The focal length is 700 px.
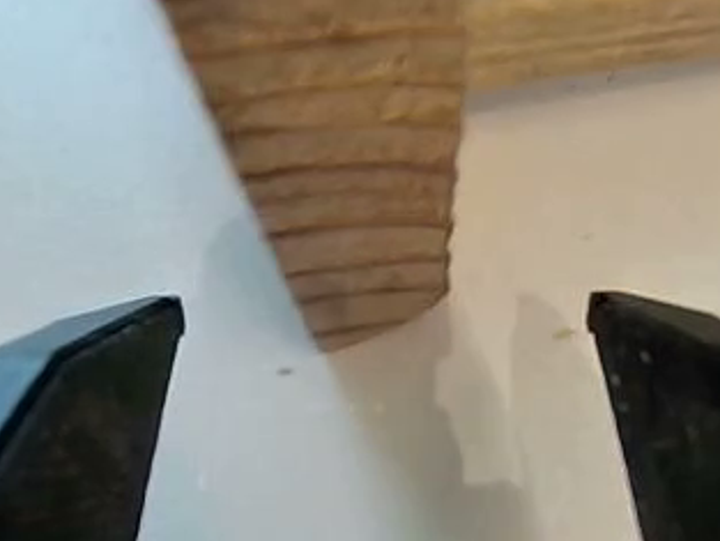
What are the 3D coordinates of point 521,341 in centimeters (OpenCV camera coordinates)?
(2.8, 1.2, 11.8)

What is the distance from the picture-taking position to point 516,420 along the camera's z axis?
11.2cm

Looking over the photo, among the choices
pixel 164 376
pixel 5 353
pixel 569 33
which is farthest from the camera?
pixel 569 33

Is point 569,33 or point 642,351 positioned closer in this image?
point 642,351

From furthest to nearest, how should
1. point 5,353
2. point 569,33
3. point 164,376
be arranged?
point 569,33, point 164,376, point 5,353

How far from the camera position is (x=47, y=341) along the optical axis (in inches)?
3.08

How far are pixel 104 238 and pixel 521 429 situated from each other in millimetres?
78

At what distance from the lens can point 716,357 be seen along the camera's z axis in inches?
2.72

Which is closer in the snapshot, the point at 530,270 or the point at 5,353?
the point at 5,353

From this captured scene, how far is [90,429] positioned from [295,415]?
42 mm

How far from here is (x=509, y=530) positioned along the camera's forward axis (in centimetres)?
10.5

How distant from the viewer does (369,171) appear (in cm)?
8.3

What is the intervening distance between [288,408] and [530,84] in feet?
0.255

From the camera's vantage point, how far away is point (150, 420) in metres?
0.093

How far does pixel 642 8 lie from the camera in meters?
0.122

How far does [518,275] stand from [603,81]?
4.8 cm

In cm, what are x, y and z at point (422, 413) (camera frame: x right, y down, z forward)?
(1.0, 2.3, 11.3)

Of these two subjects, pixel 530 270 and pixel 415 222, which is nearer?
pixel 415 222

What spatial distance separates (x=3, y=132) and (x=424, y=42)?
99mm

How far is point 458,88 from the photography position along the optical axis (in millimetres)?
74

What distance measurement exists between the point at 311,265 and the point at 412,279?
1.8 cm

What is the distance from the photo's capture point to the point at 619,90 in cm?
13.9

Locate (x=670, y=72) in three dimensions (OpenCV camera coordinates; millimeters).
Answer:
(64, -41, 140)
